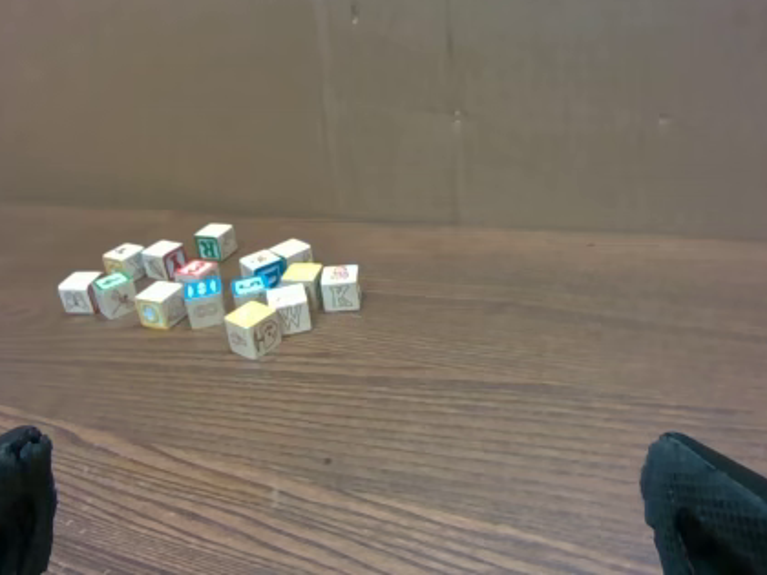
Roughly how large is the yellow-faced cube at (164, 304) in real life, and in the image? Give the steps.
Actual size ≈ 4.0 cm
Edge pixels: (137, 304), (185, 304)
Size in pixels = 185 - 137 = 48 px
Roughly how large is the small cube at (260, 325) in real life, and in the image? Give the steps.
Actual size ≈ 4.2 cm
Edge pixels: (230, 344), (277, 315)
Size in pixels = √((277 - 230)² + (344 - 315)²) = 55 px
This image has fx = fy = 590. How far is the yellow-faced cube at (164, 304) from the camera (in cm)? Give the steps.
Distance from the camera = focal length × actual size / size in pixels = 590 × 4.0 / 48 = 49.2 cm
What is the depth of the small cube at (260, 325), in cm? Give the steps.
Distance from the camera = focal length × actual size / size in pixels = 590 × 4.2 / 55 = 45.1 cm
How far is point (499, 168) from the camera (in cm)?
61.3
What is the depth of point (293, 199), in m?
0.74
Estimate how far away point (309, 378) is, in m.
0.43
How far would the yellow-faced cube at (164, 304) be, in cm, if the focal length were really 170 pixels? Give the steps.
Distance from the camera = focal length × actual size / size in pixels = 170 × 4.0 / 48 = 14.2 cm
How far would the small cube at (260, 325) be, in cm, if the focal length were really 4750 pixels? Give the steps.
Distance from the camera = focal length × actual size / size in pixels = 4750 × 4.2 / 55 = 362.7 cm
